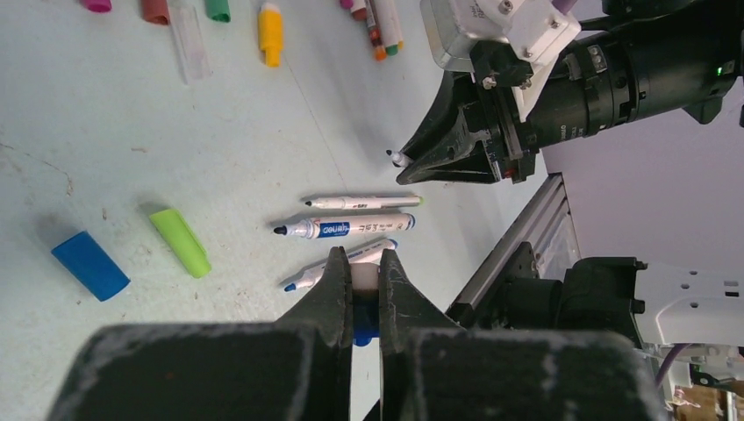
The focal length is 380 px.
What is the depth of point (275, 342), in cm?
3.5
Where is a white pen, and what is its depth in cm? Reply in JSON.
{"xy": [345, 202], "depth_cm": 29.5}
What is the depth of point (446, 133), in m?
0.256
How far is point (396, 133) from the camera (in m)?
0.351
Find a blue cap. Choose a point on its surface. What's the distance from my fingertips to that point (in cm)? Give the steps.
Where the fingertips would meet: at (368, 256), depth: about 14.9 cm
Blue cap: at (78, 253), depth: about 16.6 cm
Forward = object depth - fingertip depth = 16.6 - 14.9 = 1.7 cm
Right of the fingertips: about -13.0 cm
Down from the fingertips: about 0.1 cm
Total distance = sqrt(forward^2 + right^2 + down^2) = sqrt(1.7^2 + (-13.0)^2 + 0.1^2) = 13.1 cm
